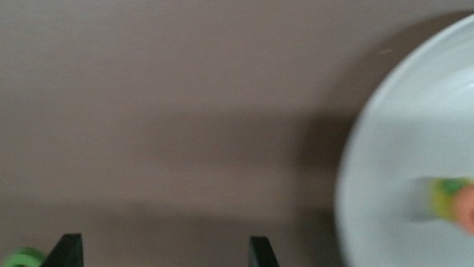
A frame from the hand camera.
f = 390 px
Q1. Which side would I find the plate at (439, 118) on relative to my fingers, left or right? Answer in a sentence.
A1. In this image, the plate at (439, 118) sits on the gripper's right.

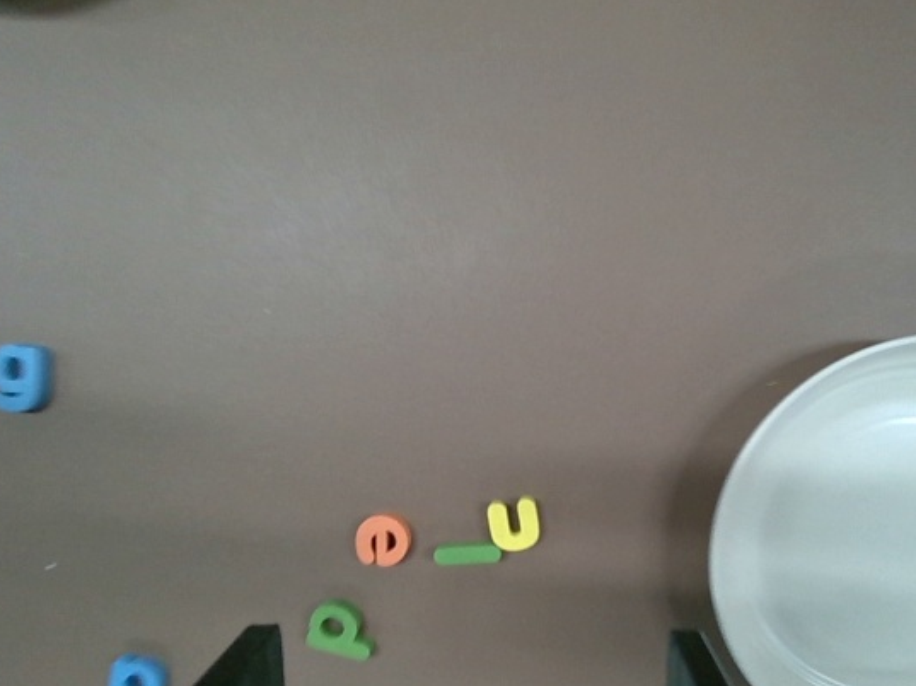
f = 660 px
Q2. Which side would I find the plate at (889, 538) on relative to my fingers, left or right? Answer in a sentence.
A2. In this image, the plate at (889, 538) sits on the gripper's right.

